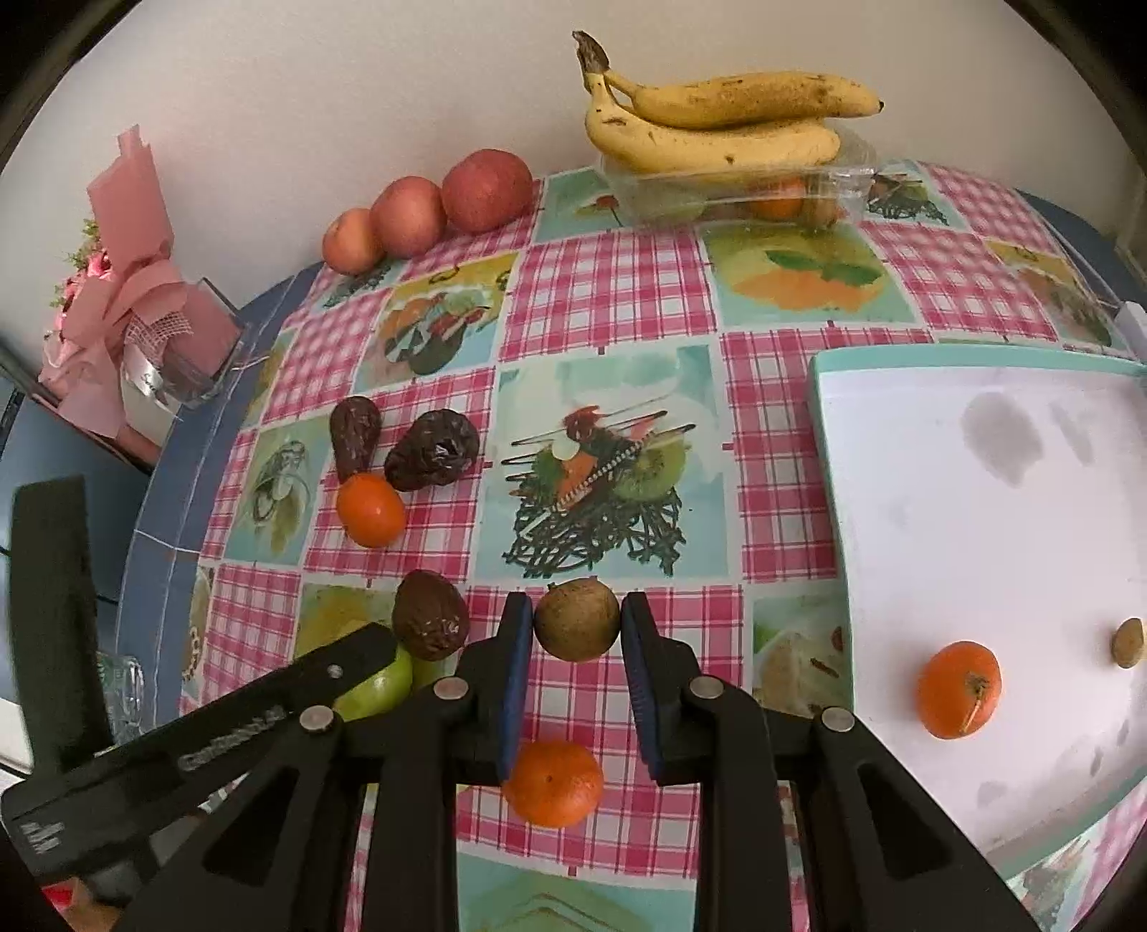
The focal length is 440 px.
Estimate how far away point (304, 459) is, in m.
0.274
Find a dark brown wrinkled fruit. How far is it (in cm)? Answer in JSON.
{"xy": [356, 419], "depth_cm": 23.3}
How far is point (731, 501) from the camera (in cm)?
17.6
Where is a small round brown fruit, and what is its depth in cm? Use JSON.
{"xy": [579, 616], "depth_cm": 11.5}
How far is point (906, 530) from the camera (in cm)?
14.1
